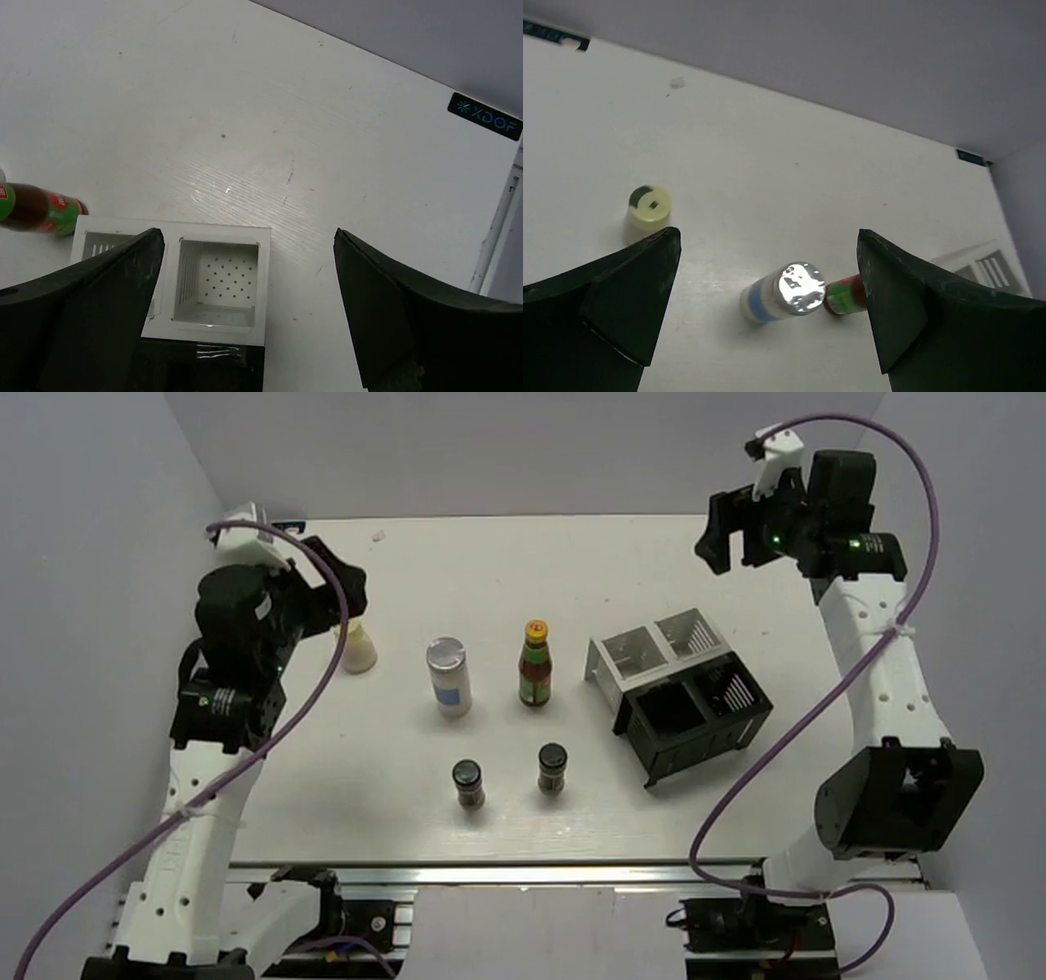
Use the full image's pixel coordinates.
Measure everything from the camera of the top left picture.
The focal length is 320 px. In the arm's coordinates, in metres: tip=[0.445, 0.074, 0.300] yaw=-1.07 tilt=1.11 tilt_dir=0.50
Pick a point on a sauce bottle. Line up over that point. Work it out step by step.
Sauce bottle: at (40, 210)
Going straight down, the gripper lands at: (254, 254)
Error right in the image: about -0.236 m
Error up in the image: about 0.047 m
Image right, in the arm's axes = (cos(yaw), sin(yaw)) = (cos(-1.07), sin(-1.07)) = (0.480, -0.877)
Image up, in the arm's axes = (-sin(yaw), cos(yaw)) = (0.877, 0.480)
Move = error right * image right + error up * image up = -0.236 * (0.480, -0.877) + 0.047 * (0.877, 0.480) = (-0.072, 0.230) m
Target = tip + move = (0.445, 0.074) + (-0.072, 0.230) = (0.373, 0.304) m
Length of the move = sqrt((-0.072)^2 + 0.230^2) = 0.241 m
Lined up before the move (within 0.02 m)? 0.241 >= 0.02, so no
